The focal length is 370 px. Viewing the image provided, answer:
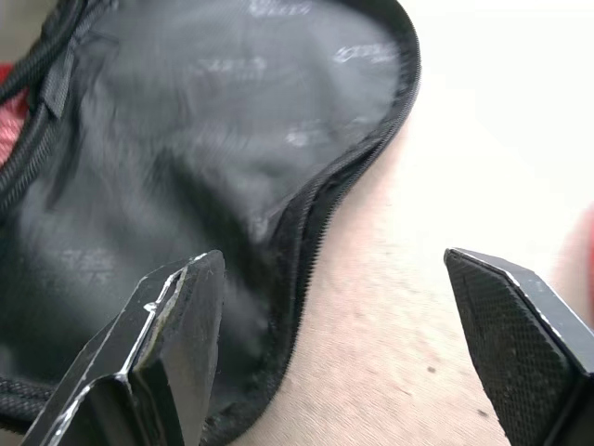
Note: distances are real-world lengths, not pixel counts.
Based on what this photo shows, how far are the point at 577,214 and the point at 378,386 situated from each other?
107 millimetres

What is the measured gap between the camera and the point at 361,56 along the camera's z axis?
0.191 metres

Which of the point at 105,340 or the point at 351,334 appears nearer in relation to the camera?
the point at 105,340

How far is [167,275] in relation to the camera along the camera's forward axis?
0.079 meters

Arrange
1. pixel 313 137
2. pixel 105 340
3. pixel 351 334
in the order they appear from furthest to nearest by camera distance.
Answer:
pixel 313 137, pixel 351 334, pixel 105 340

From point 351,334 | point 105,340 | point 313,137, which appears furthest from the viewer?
point 313,137

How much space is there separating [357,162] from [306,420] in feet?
0.332

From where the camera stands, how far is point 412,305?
0.131 meters

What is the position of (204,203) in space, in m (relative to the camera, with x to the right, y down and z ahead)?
(-0.035, -0.008, 0.147)

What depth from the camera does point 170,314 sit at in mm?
66

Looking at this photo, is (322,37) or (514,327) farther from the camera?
(322,37)

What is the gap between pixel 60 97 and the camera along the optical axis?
0.565 feet

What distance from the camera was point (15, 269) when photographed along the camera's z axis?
0.133 m

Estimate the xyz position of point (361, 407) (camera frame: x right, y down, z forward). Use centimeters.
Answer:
(2.2, 5.9, 11.6)

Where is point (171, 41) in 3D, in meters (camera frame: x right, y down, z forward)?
(-0.065, -0.097, 0.194)

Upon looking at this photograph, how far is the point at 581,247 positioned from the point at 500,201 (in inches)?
1.29

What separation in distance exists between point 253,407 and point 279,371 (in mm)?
14

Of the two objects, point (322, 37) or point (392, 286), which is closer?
point (392, 286)

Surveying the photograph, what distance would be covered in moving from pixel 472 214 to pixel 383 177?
0.039 metres

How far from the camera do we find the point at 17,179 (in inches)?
5.92

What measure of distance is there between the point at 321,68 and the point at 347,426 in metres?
0.161

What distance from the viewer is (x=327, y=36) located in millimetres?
199

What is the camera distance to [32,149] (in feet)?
0.519
